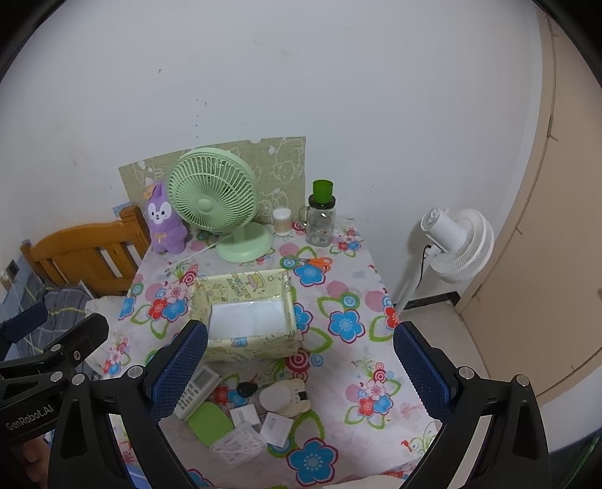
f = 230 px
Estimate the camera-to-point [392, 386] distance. It's about 37.3 centimeters away.
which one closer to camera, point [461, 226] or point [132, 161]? That would be point [132, 161].
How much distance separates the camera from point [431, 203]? Close to 79.2 centimeters.
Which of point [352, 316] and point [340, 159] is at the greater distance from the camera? Point [340, 159] is the more distant one.
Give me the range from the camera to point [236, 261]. Roughly 63.1 centimeters.
